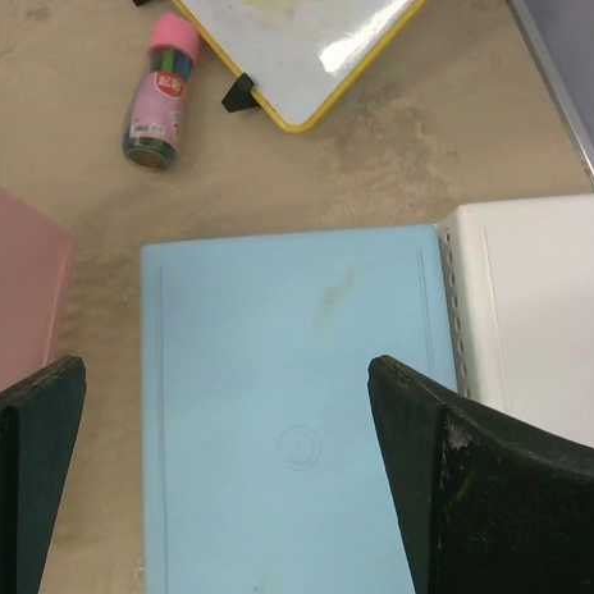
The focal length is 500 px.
If I'm looking through this camera, how far away is the overturned light-blue basket at x=286, y=423 (meters)? Number only.
=> 0.300
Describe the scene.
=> A gripper's dark fingers reach in over a light-blue, flat-topped plastic item on a worn tan surface. A white plastic item with holes along its side sits to the right, and part of something pink shows at the left. Above them are a pink-capped bottle and a white board with a yellow edge.
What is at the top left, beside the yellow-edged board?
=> It is a small bottle with a pink cap and a pink label.
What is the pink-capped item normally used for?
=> Holding small contents or liquid
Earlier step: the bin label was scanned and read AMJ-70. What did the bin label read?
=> The bin label read AMJ-70.
